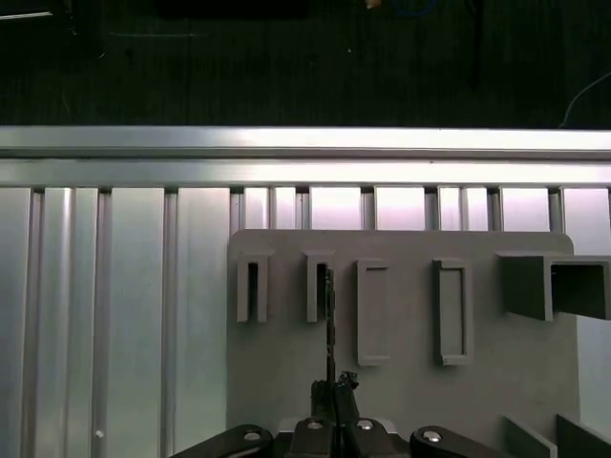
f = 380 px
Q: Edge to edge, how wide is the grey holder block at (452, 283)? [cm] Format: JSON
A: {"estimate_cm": 2.0}
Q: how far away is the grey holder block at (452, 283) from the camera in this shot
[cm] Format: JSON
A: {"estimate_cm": 21.3}
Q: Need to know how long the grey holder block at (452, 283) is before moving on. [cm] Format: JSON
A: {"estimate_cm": 5.8}
